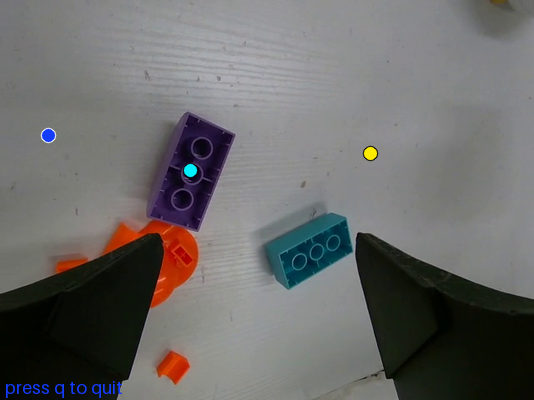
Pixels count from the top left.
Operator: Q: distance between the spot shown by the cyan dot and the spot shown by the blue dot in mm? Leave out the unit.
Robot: 76
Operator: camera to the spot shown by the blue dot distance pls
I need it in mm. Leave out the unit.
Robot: 171
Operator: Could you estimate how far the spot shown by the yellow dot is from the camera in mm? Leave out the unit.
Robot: 278
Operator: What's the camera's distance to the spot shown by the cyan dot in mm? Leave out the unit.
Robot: 194
